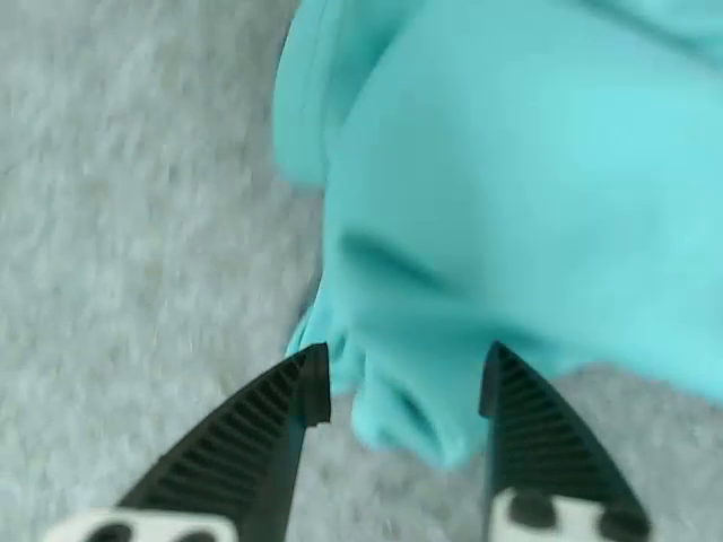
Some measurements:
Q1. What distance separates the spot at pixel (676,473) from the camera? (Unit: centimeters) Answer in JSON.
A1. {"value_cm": 20.8}

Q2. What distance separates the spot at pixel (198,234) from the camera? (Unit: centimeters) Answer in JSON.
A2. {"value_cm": 20.2}

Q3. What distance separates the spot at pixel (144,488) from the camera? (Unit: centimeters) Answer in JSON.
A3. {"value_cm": 8.2}

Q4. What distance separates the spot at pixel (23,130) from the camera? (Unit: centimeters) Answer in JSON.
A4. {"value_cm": 20.0}

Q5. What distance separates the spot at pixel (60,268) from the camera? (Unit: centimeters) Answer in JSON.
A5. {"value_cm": 21.0}

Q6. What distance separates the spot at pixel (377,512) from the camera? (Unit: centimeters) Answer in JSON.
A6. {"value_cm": 22.1}

